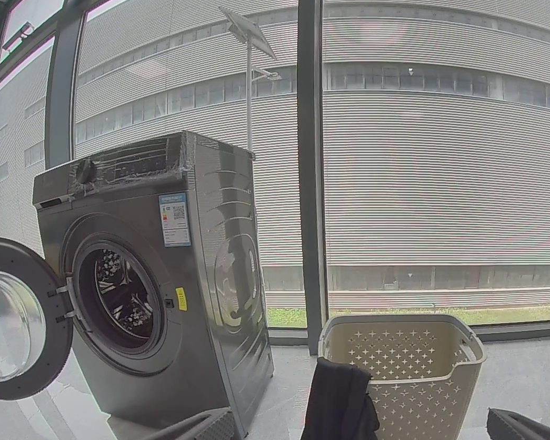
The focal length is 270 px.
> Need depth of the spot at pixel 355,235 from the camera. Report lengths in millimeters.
1115 mm.
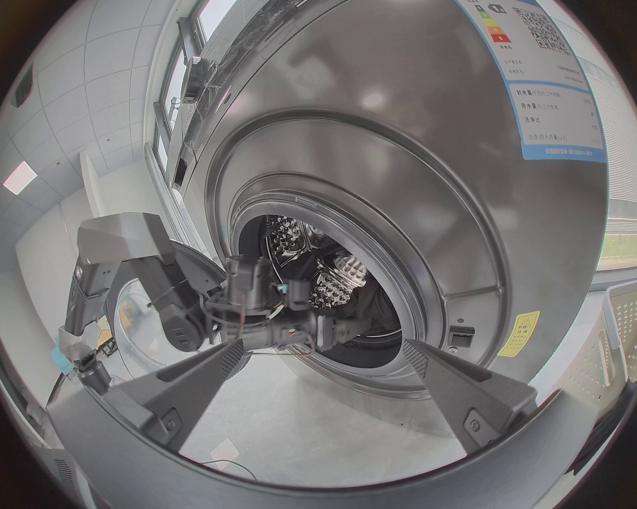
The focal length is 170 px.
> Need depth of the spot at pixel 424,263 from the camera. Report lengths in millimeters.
110 mm.
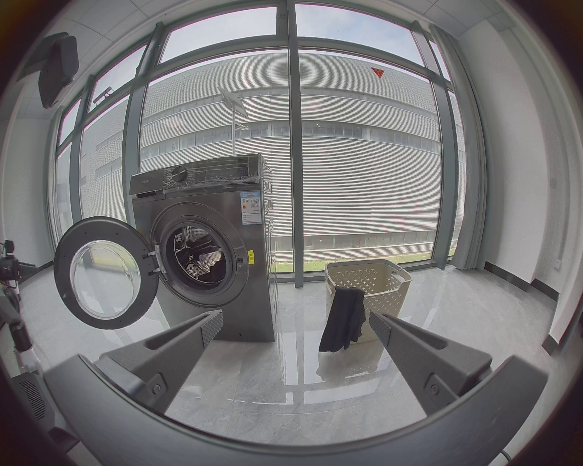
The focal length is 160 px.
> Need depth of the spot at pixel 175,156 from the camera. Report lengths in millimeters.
1040 mm.
